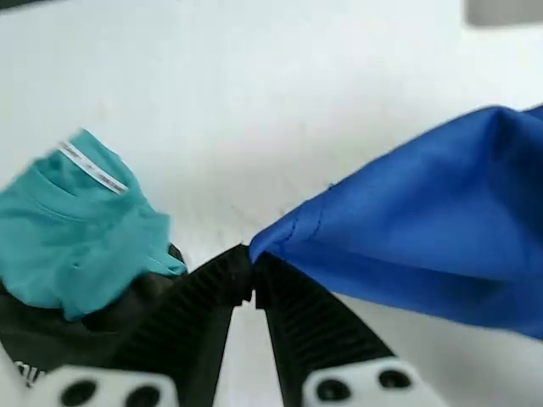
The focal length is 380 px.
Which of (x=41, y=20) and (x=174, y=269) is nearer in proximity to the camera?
(x=174, y=269)

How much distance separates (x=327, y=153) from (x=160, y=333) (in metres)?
0.288

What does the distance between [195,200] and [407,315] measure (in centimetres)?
21.0

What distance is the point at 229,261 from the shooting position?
123 mm

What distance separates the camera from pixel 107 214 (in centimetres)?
33.1

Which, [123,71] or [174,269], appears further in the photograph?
[123,71]

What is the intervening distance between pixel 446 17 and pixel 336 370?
399 mm

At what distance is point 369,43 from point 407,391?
1.214 feet

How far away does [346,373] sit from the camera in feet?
0.246

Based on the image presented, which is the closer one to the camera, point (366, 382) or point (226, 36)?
point (366, 382)

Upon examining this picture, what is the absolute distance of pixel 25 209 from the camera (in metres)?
0.329

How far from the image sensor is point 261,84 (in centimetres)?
38.5

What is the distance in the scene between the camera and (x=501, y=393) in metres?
0.285

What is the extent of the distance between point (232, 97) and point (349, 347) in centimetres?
33.6

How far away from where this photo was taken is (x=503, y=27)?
36.3 centimetres

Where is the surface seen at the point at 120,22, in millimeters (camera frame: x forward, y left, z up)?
(433, 170, 204)

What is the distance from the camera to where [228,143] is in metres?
0.374

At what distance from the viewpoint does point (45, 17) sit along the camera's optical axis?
452 millimetres

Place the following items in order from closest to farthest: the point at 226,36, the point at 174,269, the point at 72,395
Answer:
1. the point at 72,395
2. the point at 174,269
3. the point at 226,36

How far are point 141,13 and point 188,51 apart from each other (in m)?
0.081

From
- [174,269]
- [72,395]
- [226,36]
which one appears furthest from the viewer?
[226,36]

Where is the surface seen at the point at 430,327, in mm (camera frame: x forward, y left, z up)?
(303, -126, -98)

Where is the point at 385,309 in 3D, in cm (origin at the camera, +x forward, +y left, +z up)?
(31.2, -9.3, -8.6)
